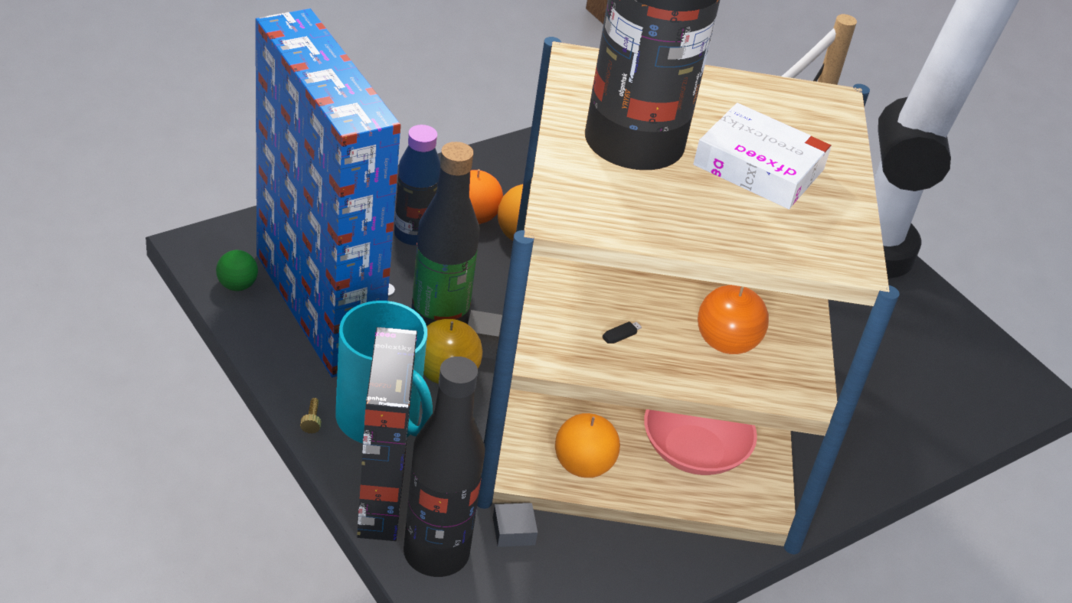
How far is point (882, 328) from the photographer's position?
1.190m

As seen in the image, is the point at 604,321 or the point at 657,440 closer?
the point at 604,321

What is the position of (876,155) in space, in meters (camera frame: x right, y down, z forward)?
(0.689, -0.295, 3.007)

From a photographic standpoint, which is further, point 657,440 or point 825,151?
point 657,440

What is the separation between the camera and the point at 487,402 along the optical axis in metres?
1.479

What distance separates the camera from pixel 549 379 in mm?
1272

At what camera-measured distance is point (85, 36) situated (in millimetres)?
2977

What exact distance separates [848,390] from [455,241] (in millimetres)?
411

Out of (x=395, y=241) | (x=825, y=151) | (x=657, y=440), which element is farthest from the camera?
(x=395, y=241)

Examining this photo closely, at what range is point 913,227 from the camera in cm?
171.9

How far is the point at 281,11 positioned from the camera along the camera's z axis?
3130 mm

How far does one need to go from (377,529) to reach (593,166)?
379 mm

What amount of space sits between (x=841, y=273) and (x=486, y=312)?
455 millimetres

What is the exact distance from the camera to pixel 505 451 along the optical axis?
4.631ft

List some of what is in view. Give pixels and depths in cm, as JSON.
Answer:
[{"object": "block", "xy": [486, 330], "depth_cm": 150.8}, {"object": "box", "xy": [762, 155], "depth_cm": 124.0}]

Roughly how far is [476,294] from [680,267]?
0.456 meters

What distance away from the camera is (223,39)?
302.9 centimetres

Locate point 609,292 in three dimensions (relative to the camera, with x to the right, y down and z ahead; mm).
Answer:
(67, -8, 1365)
